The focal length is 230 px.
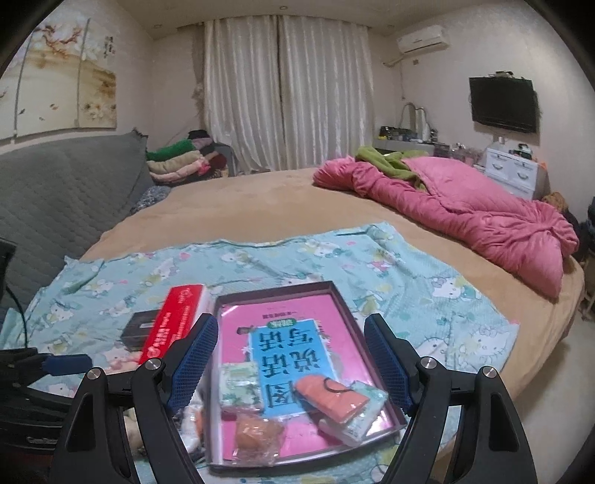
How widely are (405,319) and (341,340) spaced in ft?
0.414

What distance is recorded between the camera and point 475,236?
20.70 inches

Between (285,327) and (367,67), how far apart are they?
3504 mm

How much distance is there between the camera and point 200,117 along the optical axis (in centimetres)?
228.4

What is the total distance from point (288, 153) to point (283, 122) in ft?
1.413

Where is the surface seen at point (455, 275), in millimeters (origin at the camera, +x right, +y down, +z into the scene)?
(371, 48, 431)

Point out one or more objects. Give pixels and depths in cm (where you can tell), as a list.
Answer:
- red tissue pack [173,322]: 28.4 cm
- pink quilt [465,212]: 57.5 cm
- green tissue pack [240,384]: 25.2 cm
- orange roll [331,397]: 22.2 cm
- dark tray [338,298]: 40.8 cm
- grey headboard [56,194]

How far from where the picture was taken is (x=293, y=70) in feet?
7.183

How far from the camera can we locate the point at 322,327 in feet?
1.216

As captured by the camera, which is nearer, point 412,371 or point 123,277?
point 412,371

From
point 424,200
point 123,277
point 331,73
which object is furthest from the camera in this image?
point 331,73

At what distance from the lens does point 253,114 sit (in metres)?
2.413

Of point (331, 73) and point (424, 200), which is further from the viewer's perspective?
point (331, 73)

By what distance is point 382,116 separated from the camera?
2734mm

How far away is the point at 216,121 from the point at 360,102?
1936mm

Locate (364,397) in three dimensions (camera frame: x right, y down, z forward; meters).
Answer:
(0.079, 0.157, 0.208)

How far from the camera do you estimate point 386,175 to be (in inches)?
38.32

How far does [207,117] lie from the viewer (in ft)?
7.401
